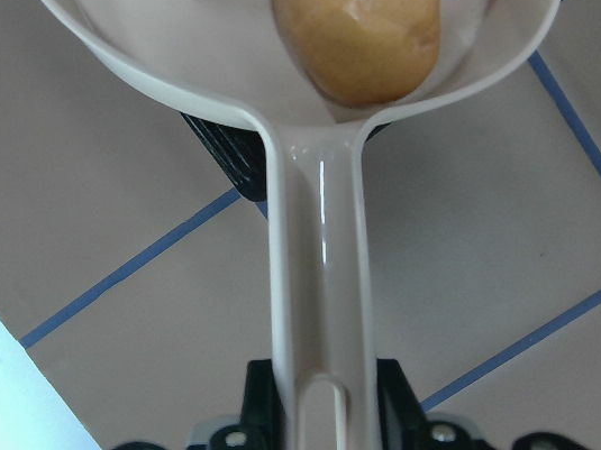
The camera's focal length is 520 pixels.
Prompt: The surface at <106, 410> vs the cream dustpan seen at <319, 265>: how much deeper into the scene is the first in inches? Roughly is fine.
Response: Roughly 11 inches.

Prompt: Quick check: how far is the cream dustpan seen at <319, 265> from the surface at <352, 198> in inches? Roughly is fine.
Response: 1 inch or so.

Prompt: Would you say the surface at <499, 152> lies more than 9.7 inches from where the camera is?
Response: Yep

